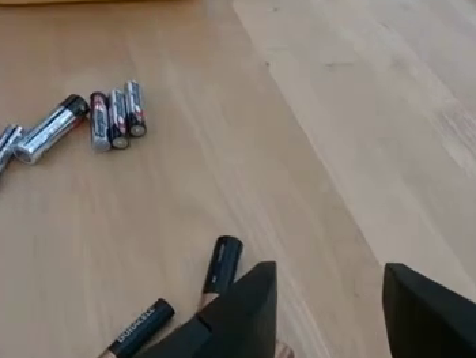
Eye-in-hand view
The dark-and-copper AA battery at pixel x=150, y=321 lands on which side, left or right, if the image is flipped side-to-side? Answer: Right.
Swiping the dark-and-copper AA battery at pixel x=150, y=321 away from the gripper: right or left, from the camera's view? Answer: Left.
